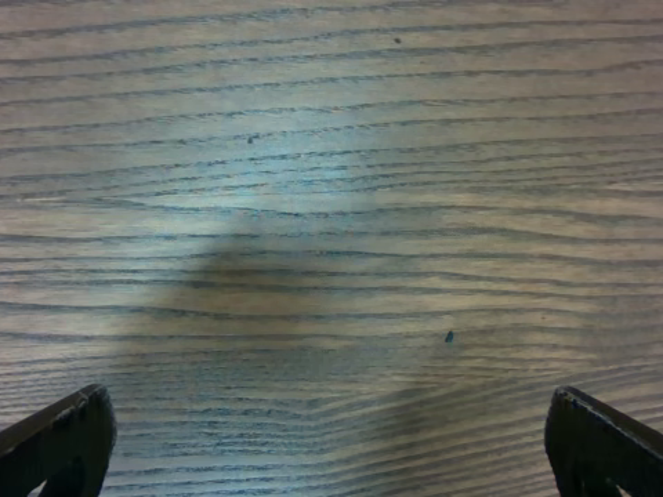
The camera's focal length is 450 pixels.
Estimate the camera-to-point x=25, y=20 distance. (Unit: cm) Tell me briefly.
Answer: That's 14.5 centimetres.
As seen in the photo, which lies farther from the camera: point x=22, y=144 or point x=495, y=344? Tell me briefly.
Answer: The farther one is point x=495, y=344.
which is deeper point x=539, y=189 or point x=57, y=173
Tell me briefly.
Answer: Point x=539, y=189 is the farther one.
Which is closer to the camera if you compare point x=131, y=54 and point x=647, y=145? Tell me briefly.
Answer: Point x=131, y=54 is closest.
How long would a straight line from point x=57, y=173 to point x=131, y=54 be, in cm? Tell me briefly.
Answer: That's roughly 4.7 centimetres.
